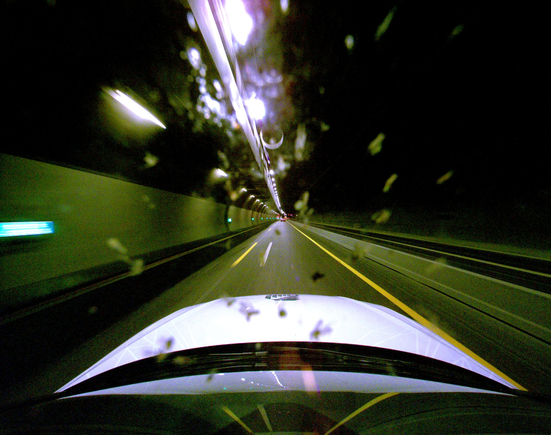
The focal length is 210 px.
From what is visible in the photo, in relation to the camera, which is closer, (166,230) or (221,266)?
(221,266)

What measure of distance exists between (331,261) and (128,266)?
6.50m

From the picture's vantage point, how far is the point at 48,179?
546cm

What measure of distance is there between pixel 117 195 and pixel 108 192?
43 cm

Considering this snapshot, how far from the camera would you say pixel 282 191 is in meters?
50.9

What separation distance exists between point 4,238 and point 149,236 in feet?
16.6

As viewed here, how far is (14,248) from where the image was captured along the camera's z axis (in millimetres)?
4781

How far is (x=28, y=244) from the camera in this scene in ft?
16.6

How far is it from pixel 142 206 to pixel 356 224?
23.9 m

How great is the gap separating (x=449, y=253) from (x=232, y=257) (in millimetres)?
8474

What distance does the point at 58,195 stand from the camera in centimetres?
576

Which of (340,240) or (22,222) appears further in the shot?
(340,240)

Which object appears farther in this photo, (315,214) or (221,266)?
(315,214)

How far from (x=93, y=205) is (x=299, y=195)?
172ft

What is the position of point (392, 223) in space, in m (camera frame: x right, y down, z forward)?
(10.74, 0.71, 19.51)

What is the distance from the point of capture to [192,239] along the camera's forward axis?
1392cm

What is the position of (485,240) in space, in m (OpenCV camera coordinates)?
(10.49, 1.23, 10.50)

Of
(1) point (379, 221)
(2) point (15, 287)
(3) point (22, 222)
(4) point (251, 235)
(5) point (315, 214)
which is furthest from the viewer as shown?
(5) point (315, 214)

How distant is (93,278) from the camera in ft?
16.9

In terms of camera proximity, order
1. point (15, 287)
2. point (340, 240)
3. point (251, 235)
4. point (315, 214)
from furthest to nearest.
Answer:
1. point (315, 214)
2. point (251, 235)
3. point (340, 240)
4. point (15, 287)

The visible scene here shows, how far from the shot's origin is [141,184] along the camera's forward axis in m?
8.90

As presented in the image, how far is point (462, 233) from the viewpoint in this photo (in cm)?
1186

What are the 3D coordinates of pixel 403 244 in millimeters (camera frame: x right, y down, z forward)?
(6474, 1454, 10731)
